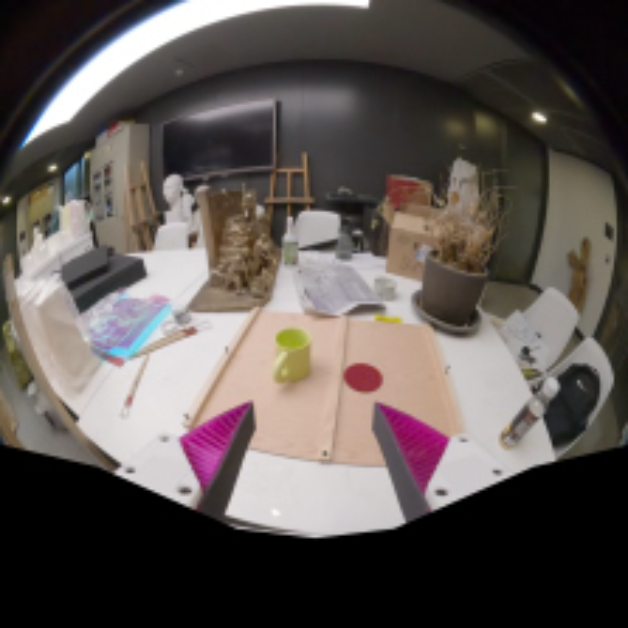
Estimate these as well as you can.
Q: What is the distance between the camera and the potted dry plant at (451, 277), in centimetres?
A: About 63.4 cm.
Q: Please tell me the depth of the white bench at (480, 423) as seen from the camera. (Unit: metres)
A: About 0.417 m.
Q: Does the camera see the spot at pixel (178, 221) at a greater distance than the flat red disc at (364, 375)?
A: Yes.
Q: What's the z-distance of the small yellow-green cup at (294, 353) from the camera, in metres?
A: About 0.494 m.
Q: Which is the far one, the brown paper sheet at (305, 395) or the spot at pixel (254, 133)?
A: The spot at pixel (254, 133).
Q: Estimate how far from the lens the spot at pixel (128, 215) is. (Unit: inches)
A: About 80.0 in.
